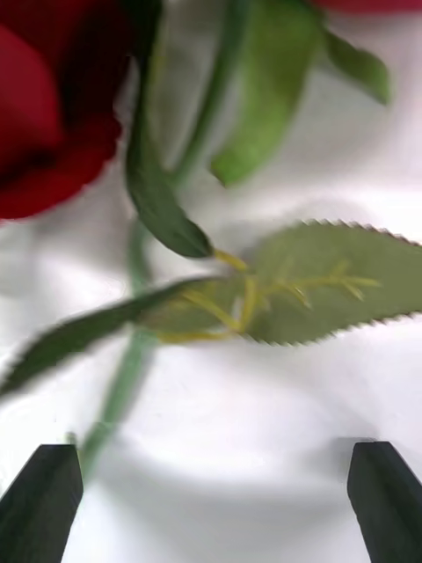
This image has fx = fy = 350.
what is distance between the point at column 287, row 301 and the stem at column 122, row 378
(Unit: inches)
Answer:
2.2 inches.
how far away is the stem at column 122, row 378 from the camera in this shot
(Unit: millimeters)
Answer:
106 millimeters.
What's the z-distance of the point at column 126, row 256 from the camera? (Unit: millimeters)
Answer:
99 millimeters.
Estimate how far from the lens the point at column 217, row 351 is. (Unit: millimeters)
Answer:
101 millimeters.
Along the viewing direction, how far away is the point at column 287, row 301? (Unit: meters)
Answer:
0.091 meters.
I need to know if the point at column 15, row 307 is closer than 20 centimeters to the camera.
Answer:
Yes.
